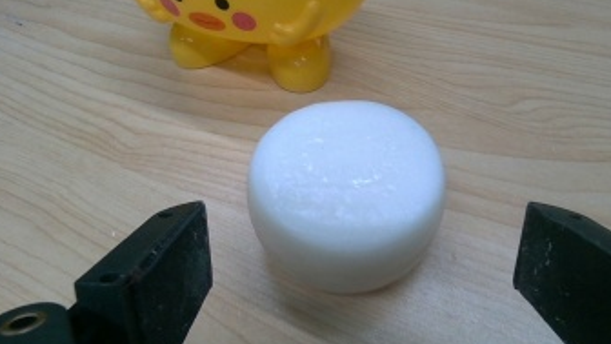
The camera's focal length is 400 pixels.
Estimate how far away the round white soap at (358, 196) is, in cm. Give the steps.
Actual size ≈ 5.9 cm
Edges: (250, 196), (442, 196)
Size in the image = 442 − 250 = 192 px
Distance from the camera = focal length × actual size / size in the image = 400 × 5.9 / 192 = 12.3 cm
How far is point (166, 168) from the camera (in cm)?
17.2
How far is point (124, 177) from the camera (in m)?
0.170
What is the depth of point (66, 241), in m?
0.154
